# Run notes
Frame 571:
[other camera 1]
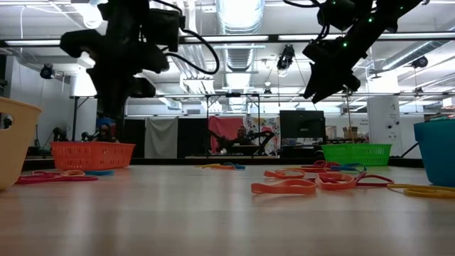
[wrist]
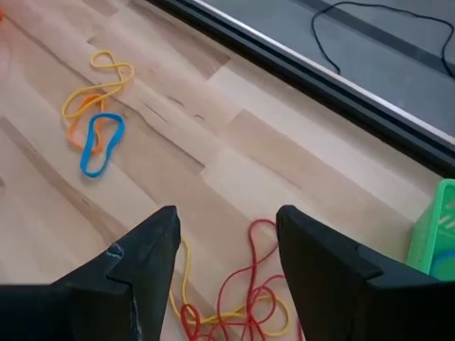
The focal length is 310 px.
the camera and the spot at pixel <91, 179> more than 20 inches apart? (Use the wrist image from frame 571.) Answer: no
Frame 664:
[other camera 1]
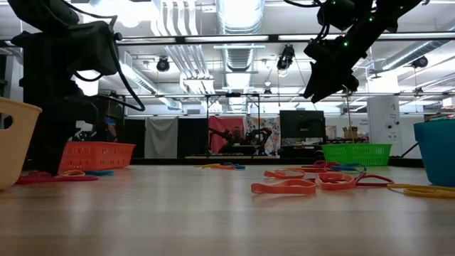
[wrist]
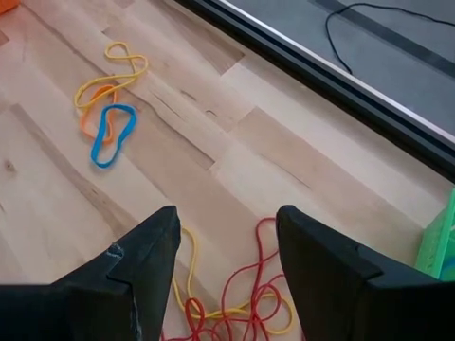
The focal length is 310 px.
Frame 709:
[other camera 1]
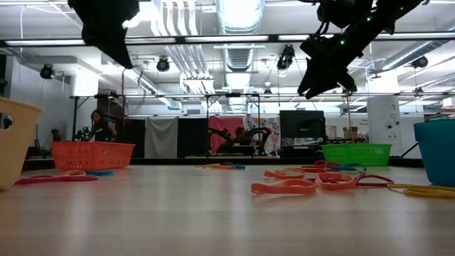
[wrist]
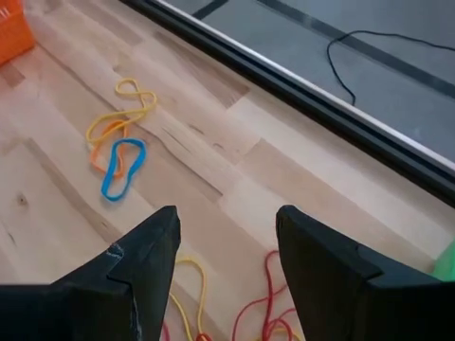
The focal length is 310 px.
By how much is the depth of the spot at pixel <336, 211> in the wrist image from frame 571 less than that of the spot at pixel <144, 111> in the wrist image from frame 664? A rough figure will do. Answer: 2 inches
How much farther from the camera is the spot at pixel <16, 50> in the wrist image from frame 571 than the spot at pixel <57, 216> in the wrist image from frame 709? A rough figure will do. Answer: 3 inches
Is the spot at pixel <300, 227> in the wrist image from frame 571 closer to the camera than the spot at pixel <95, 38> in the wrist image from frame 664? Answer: yes
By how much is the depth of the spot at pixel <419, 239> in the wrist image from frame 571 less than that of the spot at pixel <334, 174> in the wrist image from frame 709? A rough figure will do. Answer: 3 inches
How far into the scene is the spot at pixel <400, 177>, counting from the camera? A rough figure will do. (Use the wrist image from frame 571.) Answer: 11 inches
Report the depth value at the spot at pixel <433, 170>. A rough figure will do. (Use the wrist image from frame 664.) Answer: 11 inches
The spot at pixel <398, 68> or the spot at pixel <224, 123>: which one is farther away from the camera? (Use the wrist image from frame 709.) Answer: the spot at pixel <398, 68>
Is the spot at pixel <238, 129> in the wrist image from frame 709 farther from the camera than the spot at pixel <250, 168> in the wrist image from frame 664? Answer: yes
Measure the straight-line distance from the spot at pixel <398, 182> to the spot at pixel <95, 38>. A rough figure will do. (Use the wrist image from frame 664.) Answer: 14 inches
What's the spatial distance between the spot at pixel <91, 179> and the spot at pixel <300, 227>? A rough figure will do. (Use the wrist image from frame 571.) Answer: 10 inches
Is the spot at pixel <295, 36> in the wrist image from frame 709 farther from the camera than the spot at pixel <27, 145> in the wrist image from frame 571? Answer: yes
